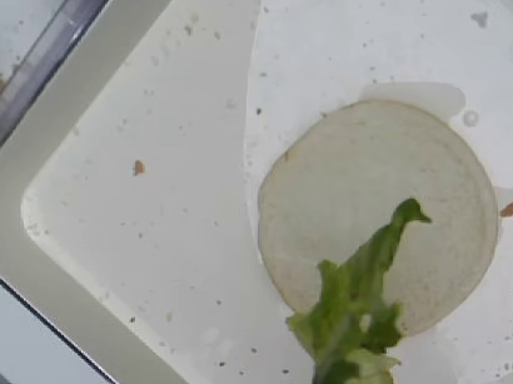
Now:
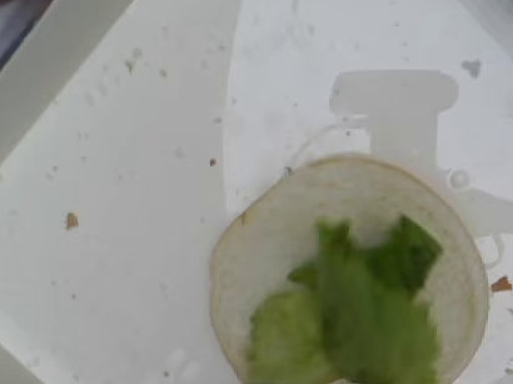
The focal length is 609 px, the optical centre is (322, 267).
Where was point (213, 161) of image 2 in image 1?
[259, 111]
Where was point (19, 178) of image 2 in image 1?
[94, 131]
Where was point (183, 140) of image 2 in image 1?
[233, 93]
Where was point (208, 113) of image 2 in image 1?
[254, 68]
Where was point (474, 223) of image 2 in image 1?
[485, 156]
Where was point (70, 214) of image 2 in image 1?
[137, 162]
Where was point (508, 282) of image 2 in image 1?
out of view
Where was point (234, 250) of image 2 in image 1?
[279, 184]
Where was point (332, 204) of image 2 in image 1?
[362, 140]
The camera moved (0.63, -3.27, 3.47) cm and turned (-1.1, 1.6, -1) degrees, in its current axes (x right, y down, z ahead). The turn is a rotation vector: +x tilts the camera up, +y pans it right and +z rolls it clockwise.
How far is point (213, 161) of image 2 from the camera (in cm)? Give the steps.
Match in image 1: (259, 111)
Lens distortion: small
Without the rotation = (259, 111) rotated by (1.1, -1.6, 1) degrees = (244, 97)
Shift in y = 97 - 161 = -64 px
Pixels from centre = 97 - 267 = -170 px
Depth = (focal length * move down - pixels from centre * move ahead) / shift = (609 * (-3.27) - (-170) * 3.47) / (-64) = (-1991.43 - (-589.9)) / (-64) = -1401.53 / (-64) = 21.9 cm
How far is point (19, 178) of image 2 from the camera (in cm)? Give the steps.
Match in image 1: (94, 131)
Lens distortion: small
Without the rotation = (94, 131) rotated by (1.1, -1.6, 1) degrees = (76, 113)
Shift in y = 113 - 178 = -65 px
Pixels from centre = 113 - 267 = -154 px
Depth = (focal length * move down - pixels from centre * move ahead) / shift = (609 * (-3.27) - (-154) * 3.47) / (-65) = (-1991.43 - (-534.38)) / (-65) = -1457.05 / (-65) = 22.4 cm
